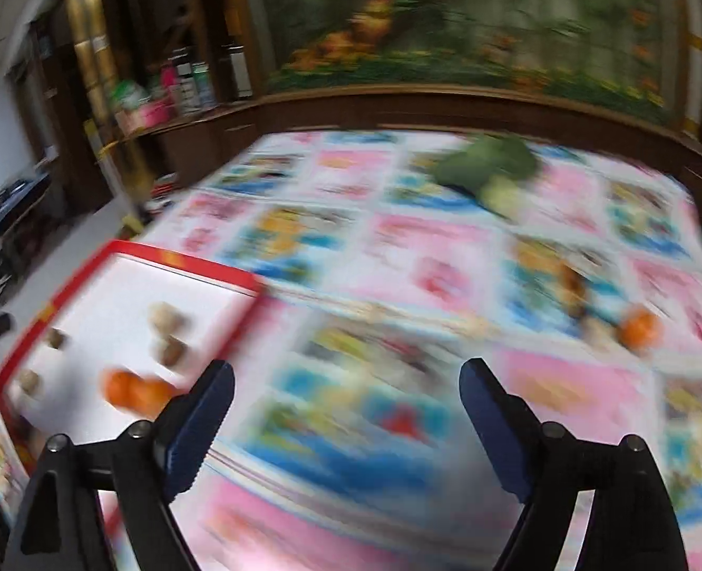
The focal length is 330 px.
Please identify which of the counter @ <401, 246> and the spot at <237, 464> is nearest the camera.
The spot at <237, 464>

which one closer to camera, the spot at <78, 183> or the orange @ <126, 390>?
The orange @ <126, 390>

Is the distance from the camera to the spot at <174, 160> greater than the distance to the spot at <554, 163>?
Yes

Quick one: depth of the spot at <535, 315>?
22.5 centimeters

